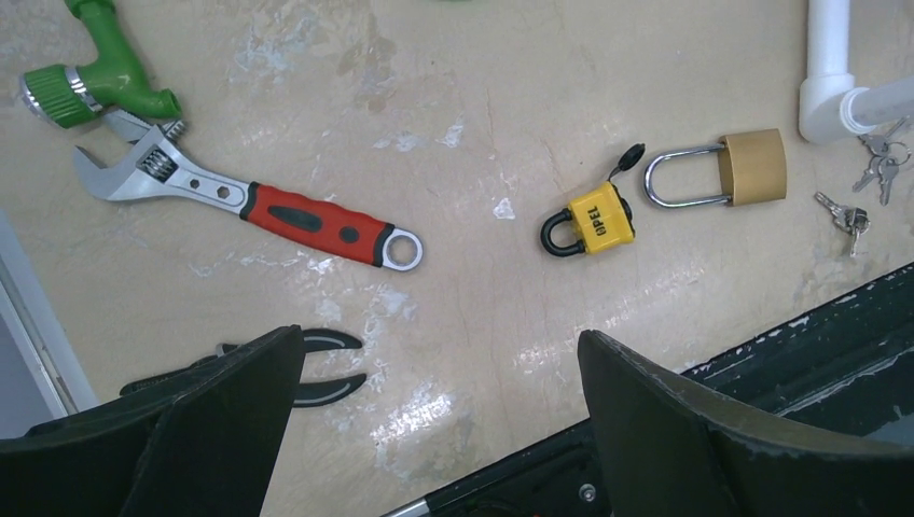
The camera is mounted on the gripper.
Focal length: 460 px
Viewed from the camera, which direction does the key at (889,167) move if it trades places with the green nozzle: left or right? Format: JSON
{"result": "left"}
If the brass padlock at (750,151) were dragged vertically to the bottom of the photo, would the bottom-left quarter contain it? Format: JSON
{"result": "no"}
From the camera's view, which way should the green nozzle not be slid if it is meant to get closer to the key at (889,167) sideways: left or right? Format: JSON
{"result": "left"}
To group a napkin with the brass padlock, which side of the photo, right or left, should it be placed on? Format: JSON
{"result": "right"}
